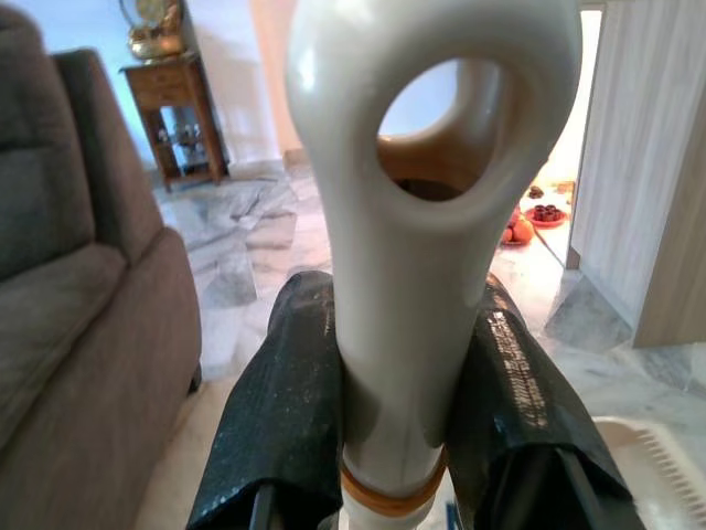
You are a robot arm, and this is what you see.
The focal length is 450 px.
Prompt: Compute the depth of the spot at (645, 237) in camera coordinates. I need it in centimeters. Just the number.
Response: 103

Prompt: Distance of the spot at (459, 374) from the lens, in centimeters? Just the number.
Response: 7

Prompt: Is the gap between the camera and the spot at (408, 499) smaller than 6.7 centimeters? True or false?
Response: false

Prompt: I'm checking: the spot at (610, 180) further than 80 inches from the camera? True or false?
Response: false

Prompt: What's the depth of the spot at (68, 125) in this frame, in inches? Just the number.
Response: 31

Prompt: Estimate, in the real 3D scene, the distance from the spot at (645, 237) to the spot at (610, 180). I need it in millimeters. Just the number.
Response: 200

